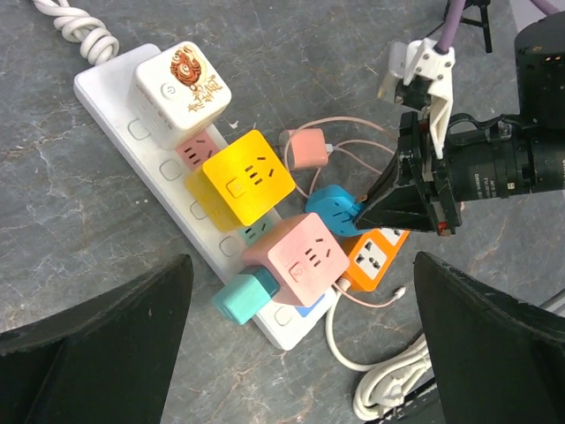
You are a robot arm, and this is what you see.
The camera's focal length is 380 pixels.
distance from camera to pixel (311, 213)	32.0 centimeters
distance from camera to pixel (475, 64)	60.1 centimeters
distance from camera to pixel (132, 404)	10.0 centimeters
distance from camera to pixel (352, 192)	45.4 centimeters
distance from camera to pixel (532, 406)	6.8 centimeters
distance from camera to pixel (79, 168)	33.2 centimeters
